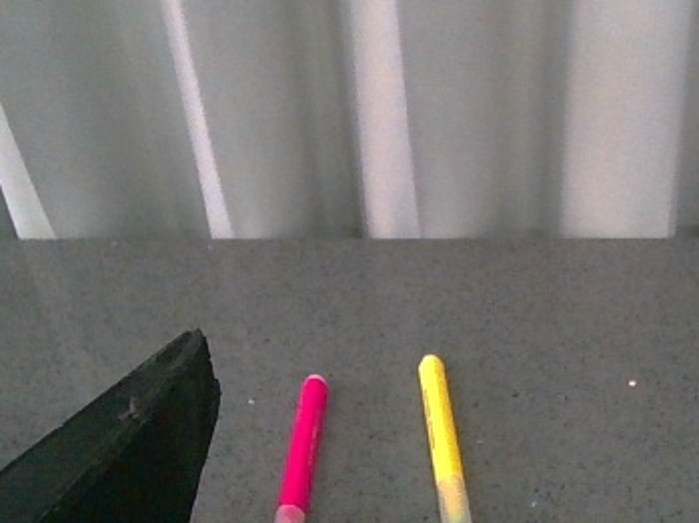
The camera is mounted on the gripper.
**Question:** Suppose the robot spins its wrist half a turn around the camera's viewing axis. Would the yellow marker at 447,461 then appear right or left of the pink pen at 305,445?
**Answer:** Left

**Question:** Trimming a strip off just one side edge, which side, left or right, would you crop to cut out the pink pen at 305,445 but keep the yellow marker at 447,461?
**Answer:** Left

